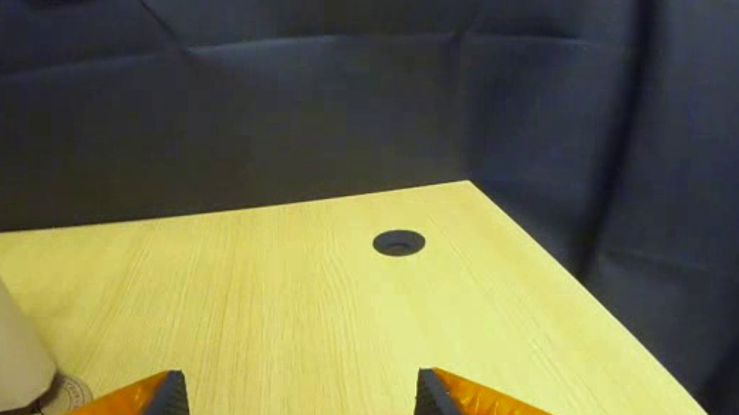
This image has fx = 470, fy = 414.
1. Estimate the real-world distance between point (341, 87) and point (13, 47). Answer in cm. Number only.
37.1
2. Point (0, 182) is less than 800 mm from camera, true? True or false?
true
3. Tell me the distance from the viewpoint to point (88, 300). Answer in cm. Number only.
35.2
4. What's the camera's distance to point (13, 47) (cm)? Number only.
34.8
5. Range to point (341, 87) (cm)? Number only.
48.0
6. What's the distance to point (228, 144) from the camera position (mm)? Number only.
489
